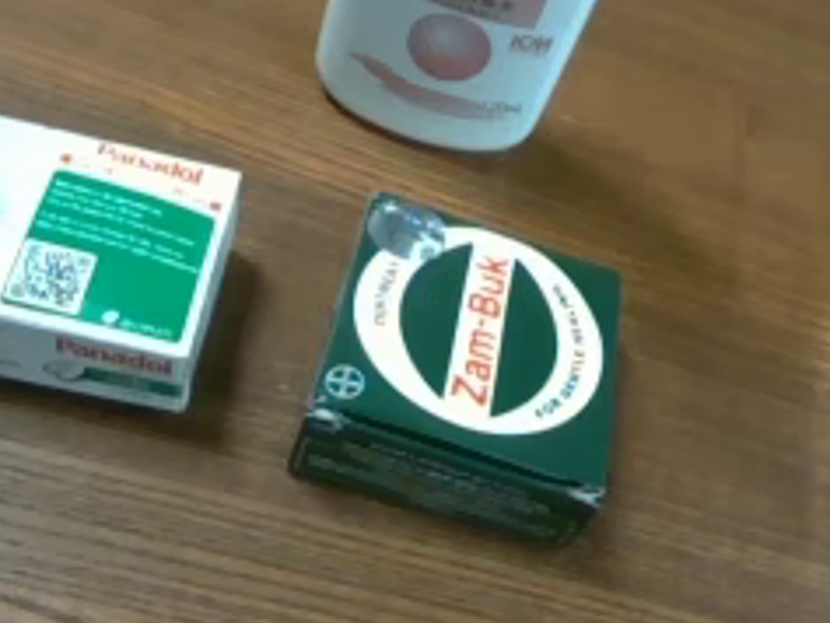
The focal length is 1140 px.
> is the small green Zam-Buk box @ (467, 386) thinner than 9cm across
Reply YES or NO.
YES
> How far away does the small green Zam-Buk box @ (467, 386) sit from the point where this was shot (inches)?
9.1
